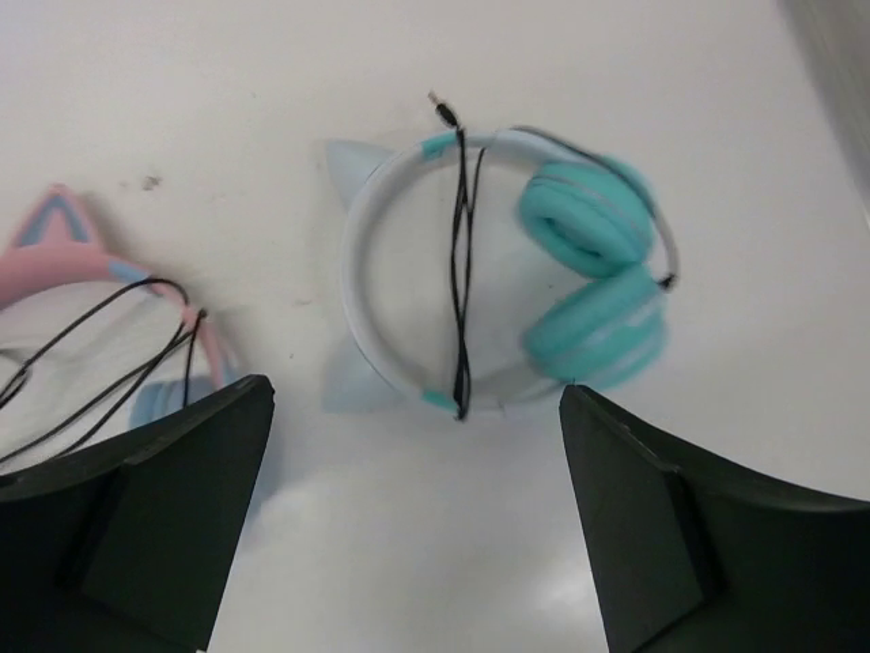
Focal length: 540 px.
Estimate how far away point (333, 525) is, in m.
0.319
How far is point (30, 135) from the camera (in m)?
0.314
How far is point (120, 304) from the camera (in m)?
0.309
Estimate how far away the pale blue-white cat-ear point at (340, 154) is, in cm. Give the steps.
Real size ≈ 3.5 cm
Endpoints: (326, 142), (367, 177)
Size in pixels = sqrt((367 - 326)^2 + (177 - 142)^2) = 54 px
Depth = focal length * real size / size in pixels = 540 * 3.5 / 54 = 35.0 cm
